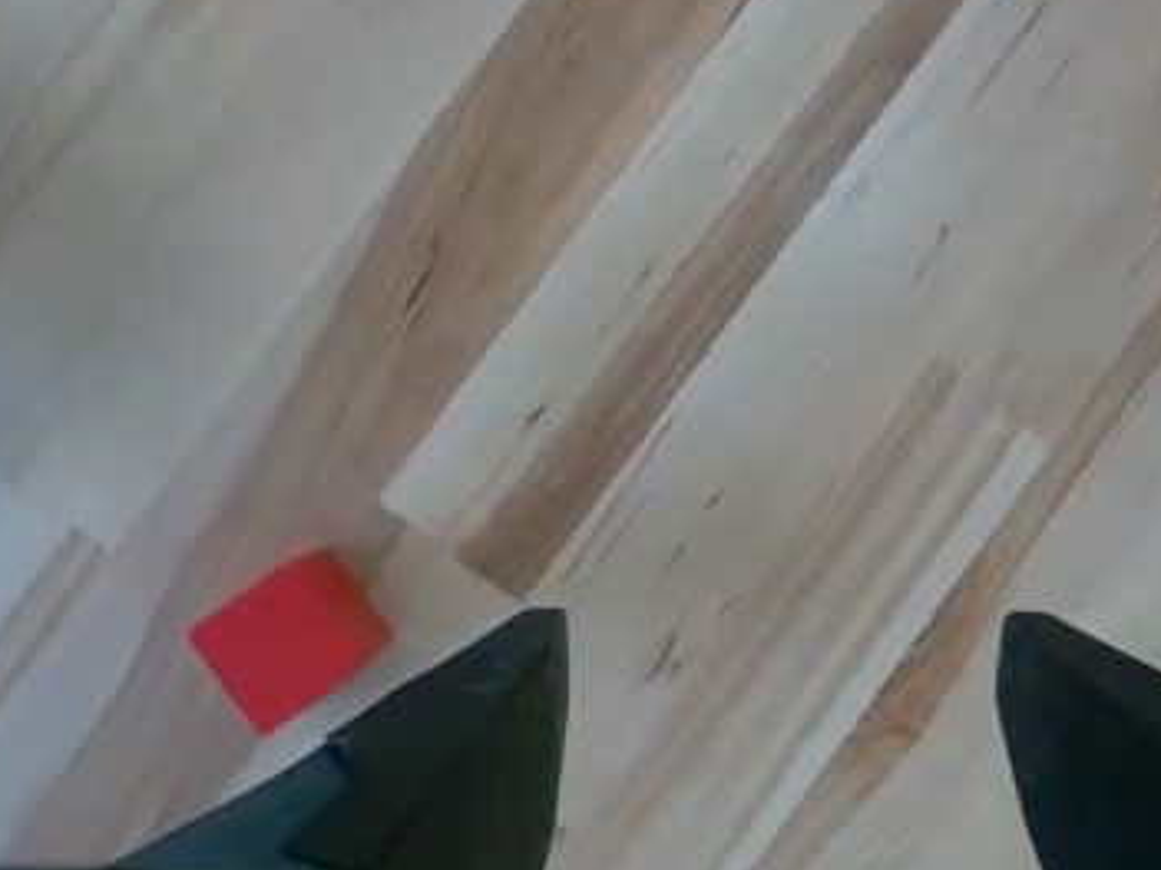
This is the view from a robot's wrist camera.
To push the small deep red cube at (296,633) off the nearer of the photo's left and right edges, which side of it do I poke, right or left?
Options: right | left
right
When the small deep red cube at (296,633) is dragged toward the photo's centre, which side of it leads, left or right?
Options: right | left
right
